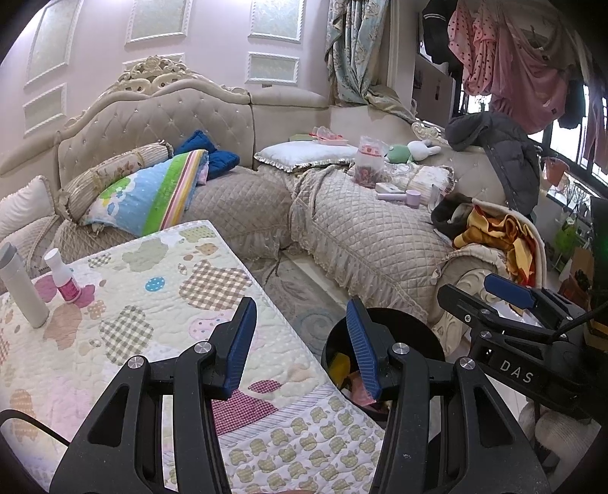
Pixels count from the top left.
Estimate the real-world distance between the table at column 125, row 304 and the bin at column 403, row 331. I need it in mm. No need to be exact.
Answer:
About 498 millimetres.
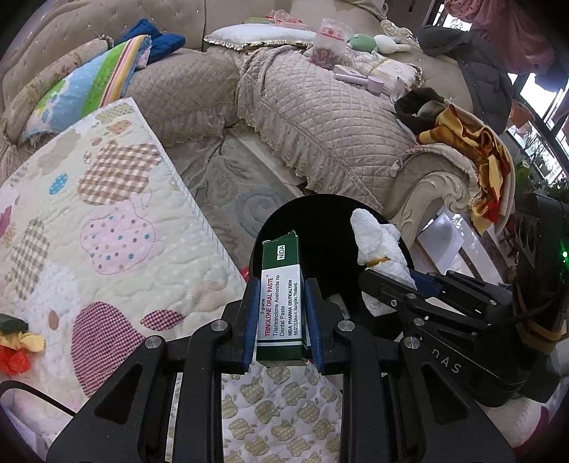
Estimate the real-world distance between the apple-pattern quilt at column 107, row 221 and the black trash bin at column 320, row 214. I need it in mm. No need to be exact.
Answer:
About 257 millimetres.
